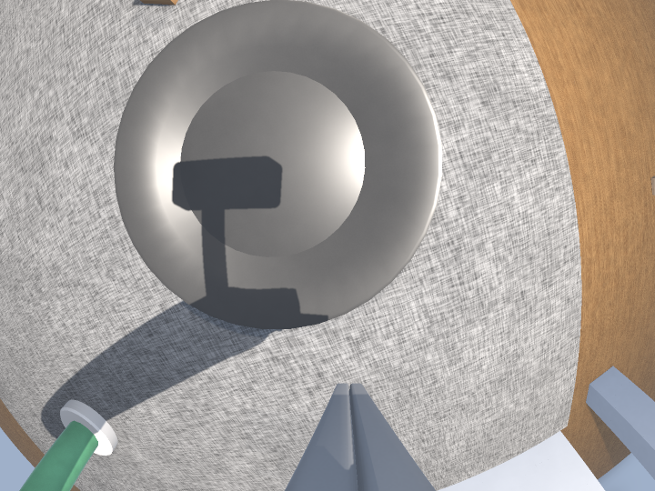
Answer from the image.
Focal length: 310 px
**Question:** Give the distance from the end effector fingertips to the plate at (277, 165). [metres]
**Answer:** around 0.155 meters

**Question:** What move in the plane normal to the approach direction makes the tool tip face the surface at (18, 219) head-on? [metres]
**Answer:** left 0.338 meters; up 0.049 meters

**Question:** Operator question: how far should I jog the arm left/right and up/down to center on the surface at (270, 427)? [metres]
**Answer:** left 0.064 meters; down 0.170 meters

**Question:** In this image, how far are the gripper's fingertips from the surface at (23, 330)? [metres]
**Answer:** around 0.424 meters

**Question:** how far till the fingertips are even with the surface at (18, 219)
[metres]
**Answer:** around 0.126 meters

**Question:** The surface at (270, 427): still ahead of the fingertips after they advance 0.05 meters in the direction they face? Return a boolean.
**Answer:** true

